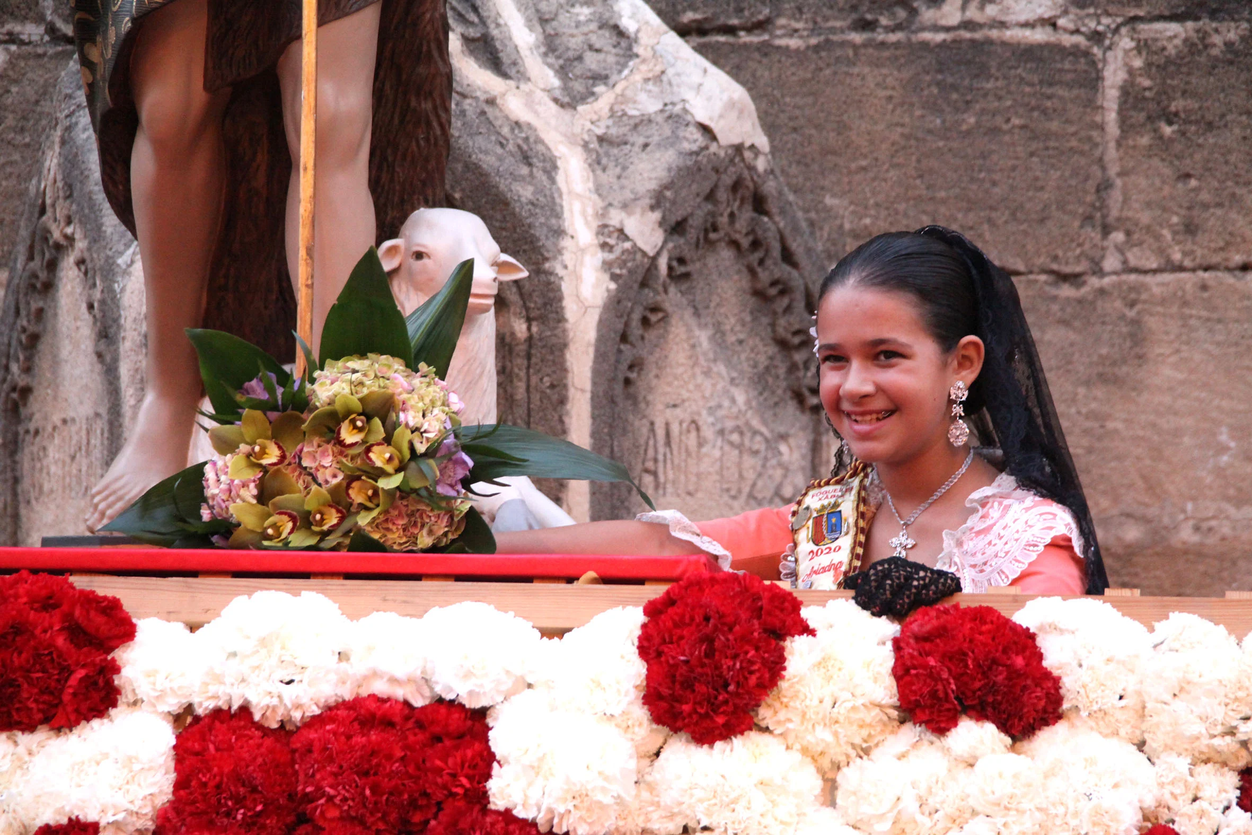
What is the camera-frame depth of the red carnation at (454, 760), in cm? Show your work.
Edge pixels: (438, 702), (438, 806)
Real size parallel to the image plane ≈ 8.6 cm
Size in the image = 806 - 702 = 104 px
Focal length ≈ 8270 px
Depth = focal length · real size / size in the image = 8270 · 8.6 / 104 = 683.9 cm
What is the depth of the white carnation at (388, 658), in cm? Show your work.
Edge pixels: (394, 612), (394, 698)
Real size parallel to the image plane ≈ 7.1 cm
Size in the image = 698 - 612 = 86 px
Depth = focal length · real size / size in the image = 8270 · 7.1 / 86 = 682.8 cm
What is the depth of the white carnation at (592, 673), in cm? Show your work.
Edge pixels: (638, 606), (639, 756)
Real size parallel to the image plane ≈ 12.4 cm
Size in the image = √((639 - 638)² + (756 - 606)²) = 150 px
Depth = focal length · real size / size in the image = 8270 · 12.4 / 150 = 683.7 cm
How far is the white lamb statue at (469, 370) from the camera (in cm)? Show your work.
Edge pixels: (430, 208), (553, 526)
Real size parallel to the image plane ≈ 31.5 cm
Size in the image = √((553 - 430)² + (526 - 208)²) = 341 px
Depth = focal length · real size / size in the image = 8270 · 31.5 / 341 = 763.9 cm
